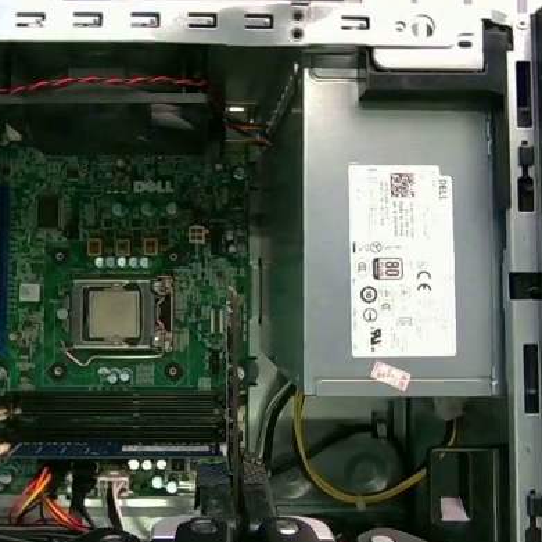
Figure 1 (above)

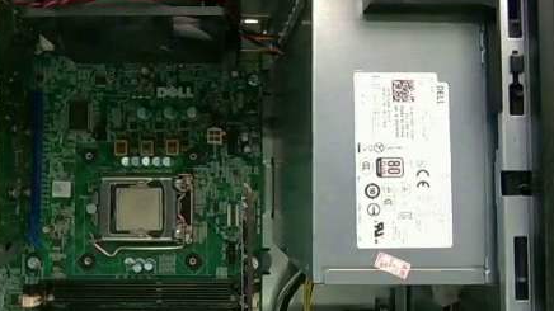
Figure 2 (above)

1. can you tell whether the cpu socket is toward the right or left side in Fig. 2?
left
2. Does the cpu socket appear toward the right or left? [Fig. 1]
left
